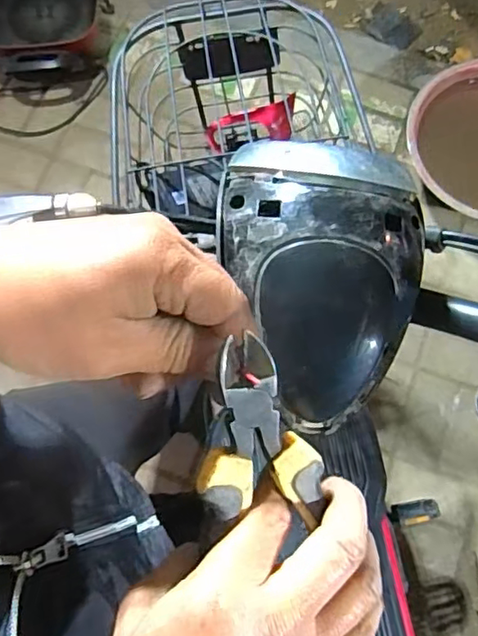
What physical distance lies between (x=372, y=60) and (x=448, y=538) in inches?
44.37

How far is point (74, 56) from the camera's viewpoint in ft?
4.52

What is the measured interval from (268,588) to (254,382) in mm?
79

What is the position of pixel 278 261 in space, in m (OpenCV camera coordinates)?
(0.019, -0.026, 0.264)

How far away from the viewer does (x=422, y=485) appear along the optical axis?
1.18 metres

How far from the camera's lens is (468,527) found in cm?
115.2

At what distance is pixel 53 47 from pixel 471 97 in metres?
0.97

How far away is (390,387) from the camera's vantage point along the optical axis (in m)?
1.22

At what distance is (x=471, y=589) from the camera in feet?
3.66

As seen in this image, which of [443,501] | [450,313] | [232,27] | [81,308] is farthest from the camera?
[443,501]

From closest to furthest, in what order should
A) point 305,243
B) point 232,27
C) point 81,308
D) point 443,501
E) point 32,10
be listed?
point 81,308
point 305,243
point 232,27
point 443,501
point 32,10

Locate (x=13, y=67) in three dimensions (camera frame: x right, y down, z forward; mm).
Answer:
(-526, -592, 1395)

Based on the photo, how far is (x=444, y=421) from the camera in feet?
3.88

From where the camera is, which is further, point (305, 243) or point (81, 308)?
point (305, 243)

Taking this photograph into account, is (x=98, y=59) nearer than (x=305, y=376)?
No

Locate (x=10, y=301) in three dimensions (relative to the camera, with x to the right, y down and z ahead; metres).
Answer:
(-0.081, -0.006, 0.216)

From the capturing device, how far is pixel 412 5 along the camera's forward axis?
1.44 m

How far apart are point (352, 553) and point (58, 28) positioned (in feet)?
5.12

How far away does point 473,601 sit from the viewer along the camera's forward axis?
1107 mm

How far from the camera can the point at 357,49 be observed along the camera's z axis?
1.41 meters

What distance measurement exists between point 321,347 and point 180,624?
0.12m

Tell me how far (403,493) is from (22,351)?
3.574 ft

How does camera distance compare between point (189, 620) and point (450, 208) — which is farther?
point (450, 208)
